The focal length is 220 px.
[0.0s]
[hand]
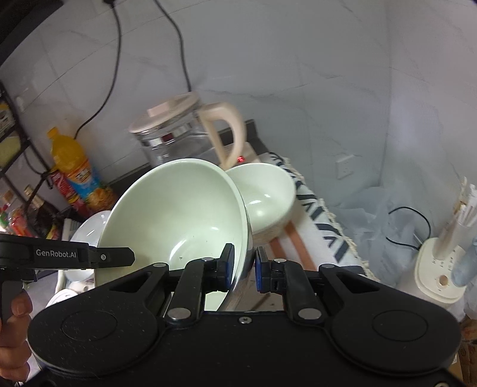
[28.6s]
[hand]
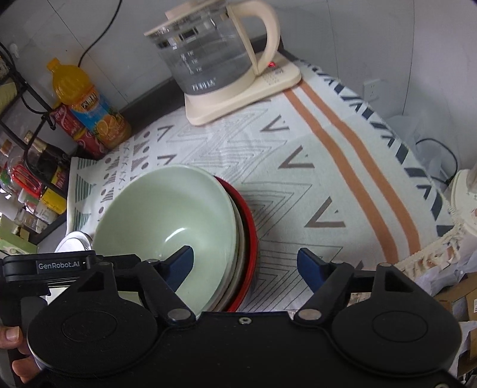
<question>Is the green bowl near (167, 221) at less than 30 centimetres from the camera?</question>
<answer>yes</answer>
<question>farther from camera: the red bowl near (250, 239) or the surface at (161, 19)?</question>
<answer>the surface at (161, 19)</answer>
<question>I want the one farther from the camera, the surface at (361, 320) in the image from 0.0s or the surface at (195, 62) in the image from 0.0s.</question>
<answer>the surface at (195, 62) in the image from 0.0s</answer>
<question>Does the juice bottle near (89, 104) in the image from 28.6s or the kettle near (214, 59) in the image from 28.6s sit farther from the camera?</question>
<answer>the juice bottle</answer>
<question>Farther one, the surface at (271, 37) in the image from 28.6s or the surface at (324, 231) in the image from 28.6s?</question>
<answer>the surface at (271, 37) in the image from 28.6s</answer>
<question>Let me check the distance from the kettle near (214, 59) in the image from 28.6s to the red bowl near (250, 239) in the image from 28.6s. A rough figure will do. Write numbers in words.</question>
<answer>twenty-seven centimetres</answer>
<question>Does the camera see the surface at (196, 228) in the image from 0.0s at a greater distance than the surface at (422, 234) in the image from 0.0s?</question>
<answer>no</answer>
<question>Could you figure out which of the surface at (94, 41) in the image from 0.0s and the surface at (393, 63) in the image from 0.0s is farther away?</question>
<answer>the surface at (393, 63) in the image from 0.0s</answer>
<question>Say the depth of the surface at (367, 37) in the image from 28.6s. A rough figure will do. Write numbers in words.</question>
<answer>forty-seven centimetres</answer>
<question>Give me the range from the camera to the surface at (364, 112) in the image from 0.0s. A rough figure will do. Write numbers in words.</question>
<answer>sixty-six centimetres</answer>
